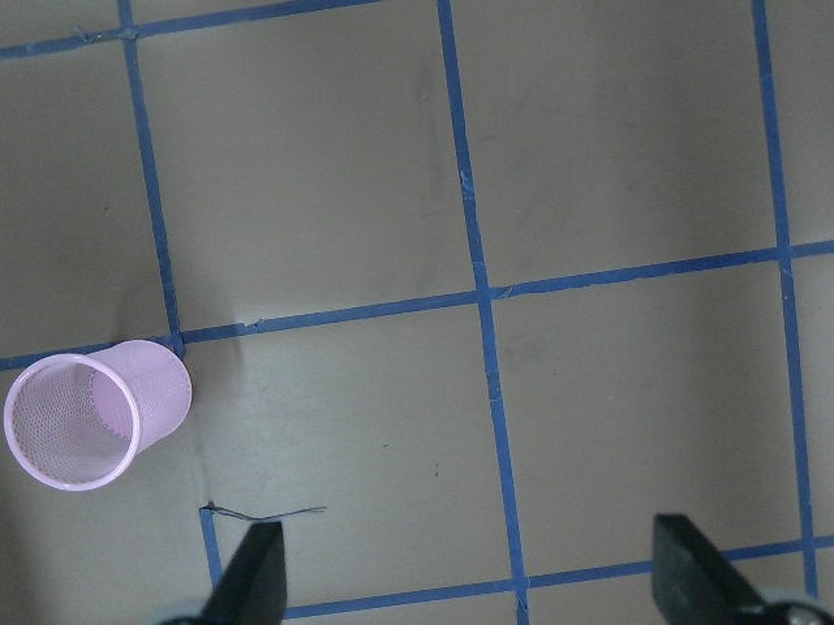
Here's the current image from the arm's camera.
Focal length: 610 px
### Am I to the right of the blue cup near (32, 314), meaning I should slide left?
Blue cup not visible.

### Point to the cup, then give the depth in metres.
(95, 412), 0.454 m

